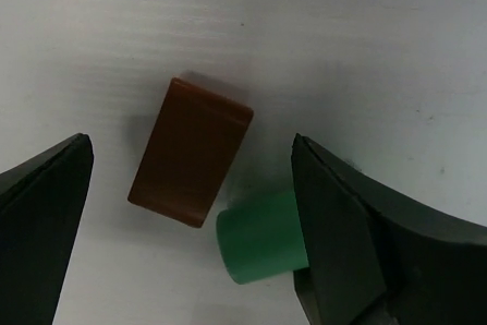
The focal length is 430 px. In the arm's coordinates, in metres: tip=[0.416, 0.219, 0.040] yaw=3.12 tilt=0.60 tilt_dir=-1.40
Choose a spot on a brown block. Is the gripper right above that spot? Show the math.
Brown block: pixel (190, 151)
Where the gripper would land: (192, 145)
Offset right in the image ≈ 0.000 m
Offset up in the image ≈ -0.002 m
Image right, in the arm's axes = (cos(yaw), sin(yaw)) = (cos(3.12), sin(3.12)) = (-1.000, 0.022)
Image up, in the arm's axes = (-sin(yaw), cos(yaw)) = (-0.022, -1.000)
Move = offset right · image right + offset up · image up = 0.000 · (-1.000, 0.022) + (-0.002) · (-0.022, -1.000) = (0.000, 0.002) m
Goal = tip + move = (0.416, 0.219) + (0.000, 0.002) = (0.416, 0.221) m
Length of the move = √(0.000² + 0.002²) = 0.002 m
Lined up (within 0.02 m)? 0.002 < 0.02, so yes
